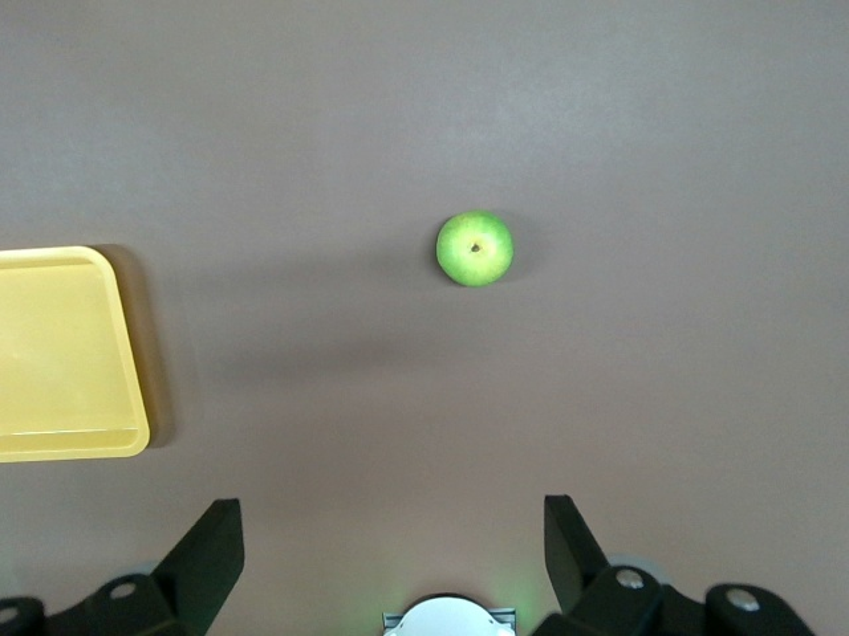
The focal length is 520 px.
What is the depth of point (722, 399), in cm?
61.1
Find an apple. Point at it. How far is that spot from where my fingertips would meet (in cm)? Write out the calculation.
Where the fingertips would meet: at (393, 506), depth ≈ 16.4 cm
Apple: at (472, 241), depth ≈ 51.3 cm
Forward = object depth − fingertip depth = 51.3 − 16.4 = 34.9 cm
Right of the fingertips ≈ 5.6 cm
Down from the fingertips ≈ -13.8 cm
Total distance = √(forward² + right² + down²) = √(34.9² + 5.6² + (-13.8)²) = 37.9 cm
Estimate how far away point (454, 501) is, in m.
0.664
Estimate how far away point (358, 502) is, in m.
0.671
